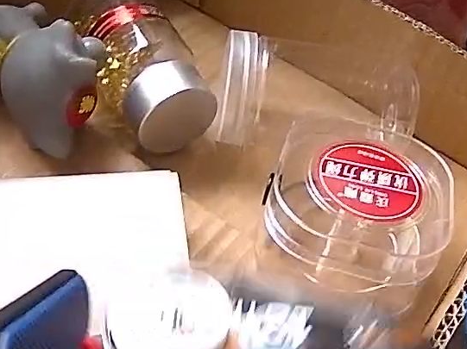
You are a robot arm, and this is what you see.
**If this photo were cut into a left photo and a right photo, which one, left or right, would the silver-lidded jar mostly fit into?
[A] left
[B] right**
A

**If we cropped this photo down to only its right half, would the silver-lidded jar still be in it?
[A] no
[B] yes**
A

